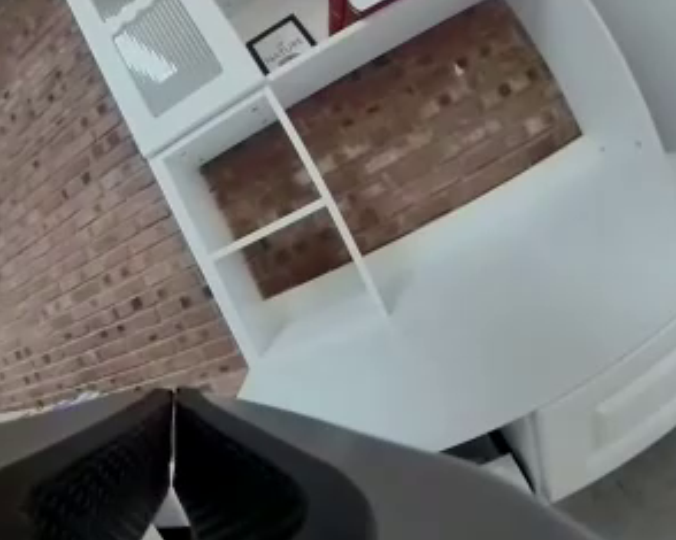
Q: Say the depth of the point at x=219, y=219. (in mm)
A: 852 millimeters
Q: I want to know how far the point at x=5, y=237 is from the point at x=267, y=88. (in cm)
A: 122.9 centimeters
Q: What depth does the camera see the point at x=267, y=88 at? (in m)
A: 0.608 meters
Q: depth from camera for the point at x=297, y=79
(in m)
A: 0.682 meters
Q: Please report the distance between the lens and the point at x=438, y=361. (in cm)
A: 52.9 centimeters
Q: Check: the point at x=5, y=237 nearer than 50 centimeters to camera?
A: No
